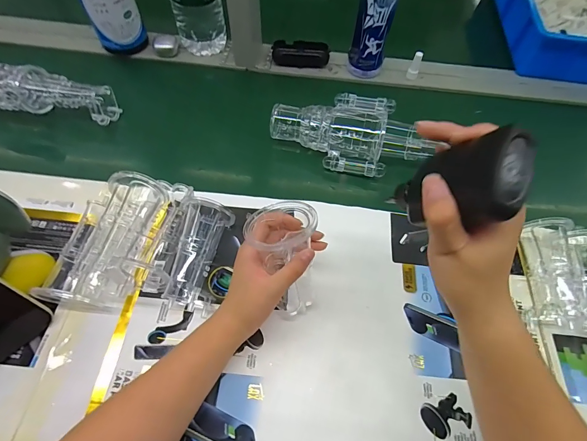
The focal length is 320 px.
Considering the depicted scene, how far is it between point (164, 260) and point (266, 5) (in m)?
0.77

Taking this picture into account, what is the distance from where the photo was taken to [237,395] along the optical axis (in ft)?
1.16

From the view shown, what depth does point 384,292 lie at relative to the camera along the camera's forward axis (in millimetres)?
413

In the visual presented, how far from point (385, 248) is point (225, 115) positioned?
1.845 ft

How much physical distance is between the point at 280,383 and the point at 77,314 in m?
0.25

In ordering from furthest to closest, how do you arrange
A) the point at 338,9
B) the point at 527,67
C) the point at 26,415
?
the point at 338,9, the point at 527,67, the point at 26,415

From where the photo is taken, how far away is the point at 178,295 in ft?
1.29

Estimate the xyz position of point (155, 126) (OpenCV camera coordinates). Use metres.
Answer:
(-0.294, -0.201, 0.712)

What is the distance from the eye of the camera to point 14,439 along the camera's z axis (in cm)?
32.6

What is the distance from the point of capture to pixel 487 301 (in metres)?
0.22

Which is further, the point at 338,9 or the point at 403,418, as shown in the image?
the point at 338,9

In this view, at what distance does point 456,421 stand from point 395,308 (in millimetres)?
134

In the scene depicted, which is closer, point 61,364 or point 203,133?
point 61,364

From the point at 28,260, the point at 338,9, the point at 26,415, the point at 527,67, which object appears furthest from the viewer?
the point at 338,9

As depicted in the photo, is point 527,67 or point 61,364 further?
point 527,67

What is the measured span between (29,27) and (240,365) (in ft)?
2.44

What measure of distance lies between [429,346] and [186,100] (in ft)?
2.21

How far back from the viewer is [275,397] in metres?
0.35

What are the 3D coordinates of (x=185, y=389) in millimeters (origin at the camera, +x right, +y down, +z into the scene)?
(-102, 160, 305)

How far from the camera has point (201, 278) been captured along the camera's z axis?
40.6 centimetres

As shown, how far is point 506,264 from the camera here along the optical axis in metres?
0.21

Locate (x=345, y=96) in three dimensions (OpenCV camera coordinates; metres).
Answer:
(0.084, -0.199, 0.529)

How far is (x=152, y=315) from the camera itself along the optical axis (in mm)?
393
